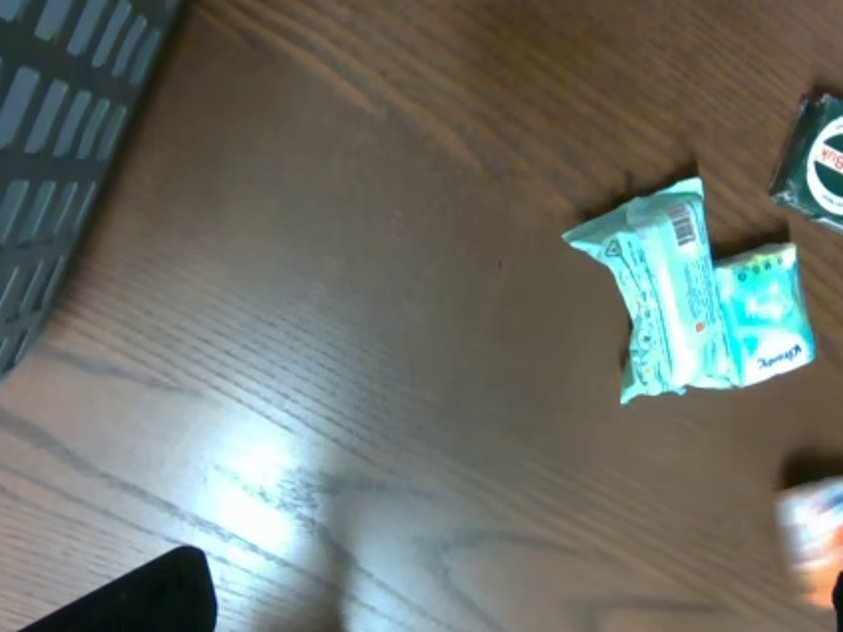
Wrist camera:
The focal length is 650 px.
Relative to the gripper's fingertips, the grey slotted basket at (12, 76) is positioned 6.2 inches to the left, 2.5 inches up and 5.8 inches forward.
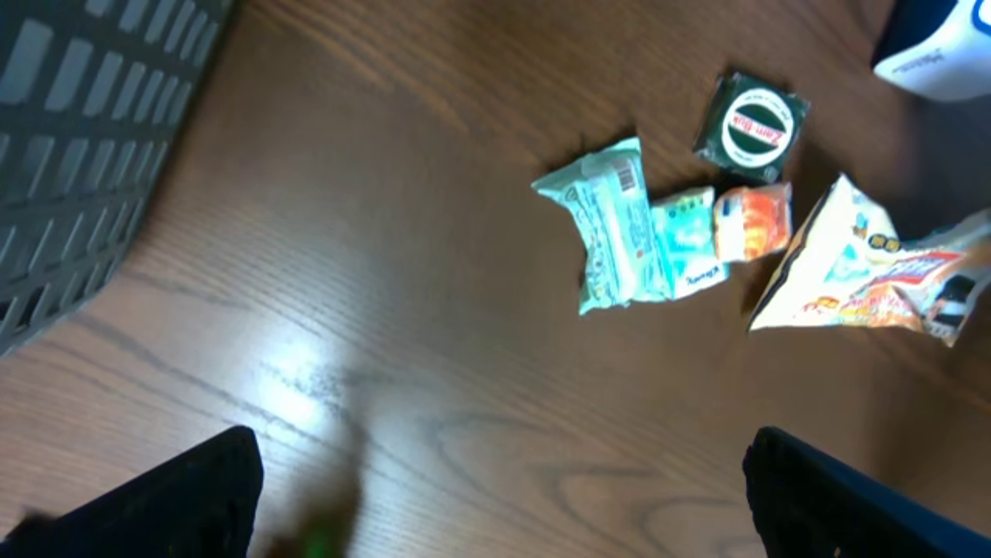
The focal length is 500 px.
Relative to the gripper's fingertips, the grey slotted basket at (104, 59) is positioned 6.2 inches to the left, 2.5 inches up and 5.8 inches forward.
